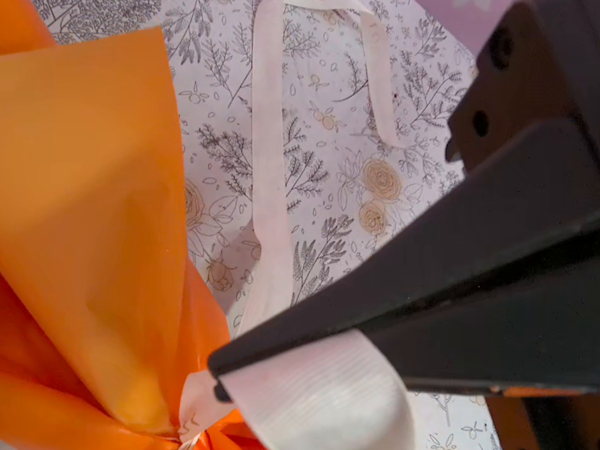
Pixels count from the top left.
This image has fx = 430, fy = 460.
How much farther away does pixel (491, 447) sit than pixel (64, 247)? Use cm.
14.6 centimeters
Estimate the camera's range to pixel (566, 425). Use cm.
10.4 centimeters
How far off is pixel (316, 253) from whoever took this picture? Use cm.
32.4 centimeters
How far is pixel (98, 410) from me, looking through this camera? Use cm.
18.0 centimeters
